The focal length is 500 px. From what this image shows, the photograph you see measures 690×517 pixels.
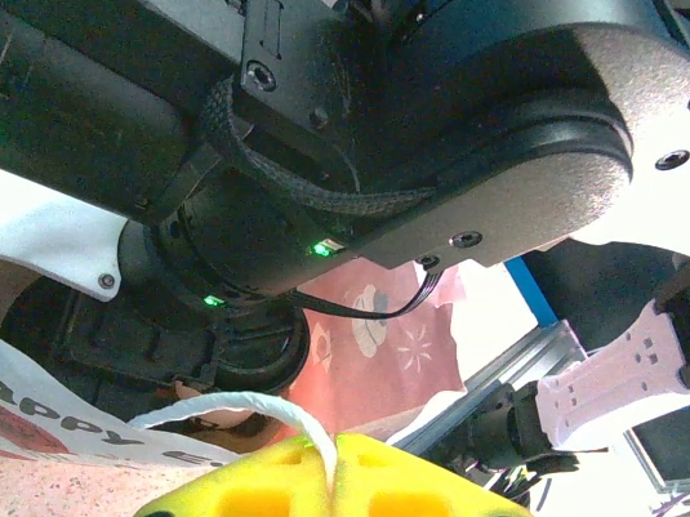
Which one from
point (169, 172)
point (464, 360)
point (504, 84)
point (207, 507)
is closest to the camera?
point (207, 507)

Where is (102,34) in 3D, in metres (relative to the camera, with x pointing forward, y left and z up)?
(0.093, 0.045, 0.042)

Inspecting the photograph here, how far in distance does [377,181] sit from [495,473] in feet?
1.75

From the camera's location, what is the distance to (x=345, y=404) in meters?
0.27

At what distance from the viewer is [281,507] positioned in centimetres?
6.9

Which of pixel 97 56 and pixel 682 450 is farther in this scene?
pixel 682 450

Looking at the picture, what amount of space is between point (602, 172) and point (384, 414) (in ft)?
0.61

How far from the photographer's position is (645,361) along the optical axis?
1.066 ft

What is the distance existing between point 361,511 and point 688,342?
0.30 meters

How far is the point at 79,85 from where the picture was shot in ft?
0.32

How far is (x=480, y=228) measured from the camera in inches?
4.20

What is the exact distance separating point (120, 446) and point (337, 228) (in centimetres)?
13.3

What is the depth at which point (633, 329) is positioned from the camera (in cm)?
33.6

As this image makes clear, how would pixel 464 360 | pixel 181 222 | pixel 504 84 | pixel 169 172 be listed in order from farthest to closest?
pixel 464 360 > pixel 181 222 > pixel 169 172 > pixel 504 84

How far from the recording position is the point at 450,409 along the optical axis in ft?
1.89

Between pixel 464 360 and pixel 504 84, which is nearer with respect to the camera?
pixel 504 84

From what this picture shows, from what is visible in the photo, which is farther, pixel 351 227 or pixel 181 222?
pixel 181 222

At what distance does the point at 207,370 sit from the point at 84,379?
0.156 feet

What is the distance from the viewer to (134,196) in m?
0.12

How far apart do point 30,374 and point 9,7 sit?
0.11 meters

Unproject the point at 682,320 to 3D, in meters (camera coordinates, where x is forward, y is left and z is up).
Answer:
(0.297, -0.197, -0.036)

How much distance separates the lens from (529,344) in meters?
0.72

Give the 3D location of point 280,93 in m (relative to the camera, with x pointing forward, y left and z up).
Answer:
(0.104, 0.013, 0.034)
